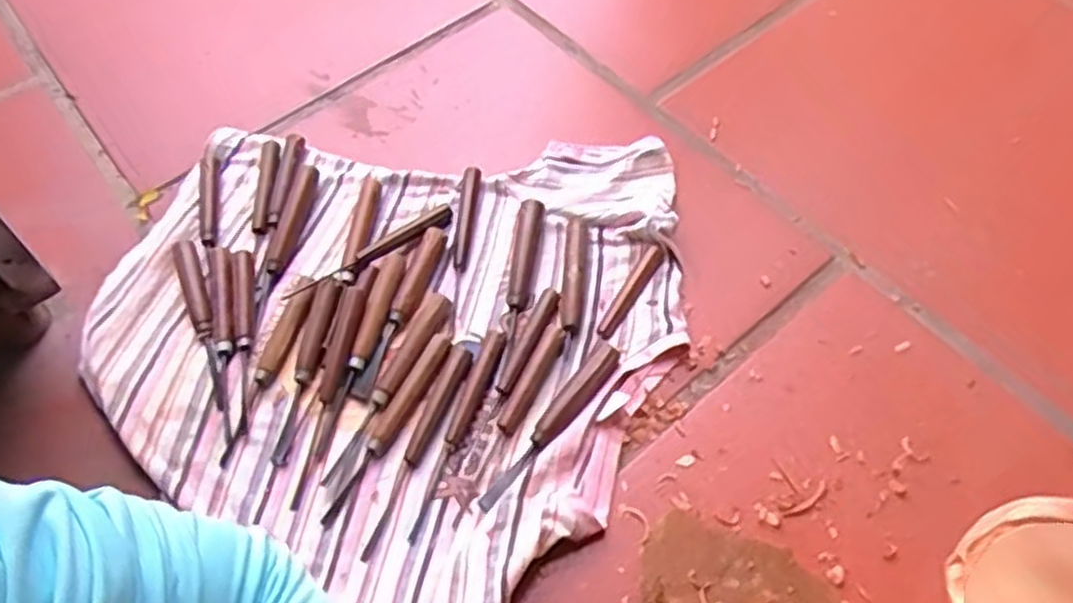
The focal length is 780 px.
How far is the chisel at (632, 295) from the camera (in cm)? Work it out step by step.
Edge pixels: (661, 245), (599, 337)
Real size ≈ 10.2 cm
Apparent size = sqrt((661 - 599)^2 + (337 - 245)^2) = 111 px
Depth = focal length * real size / apparent size = 780 * 10.2 / 111 = 71.7 cm
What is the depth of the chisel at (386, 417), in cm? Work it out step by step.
Edge pixels: (452, 346), (321, 520)
Real size ≈ 18.2 cm
Apparent size = sqrt((452 - 321)^2 + (520 - 346)^2) = 218 px
Depth = focal length * real size / apparent size = 780 * 18.2 / 218 = 65.1 cm
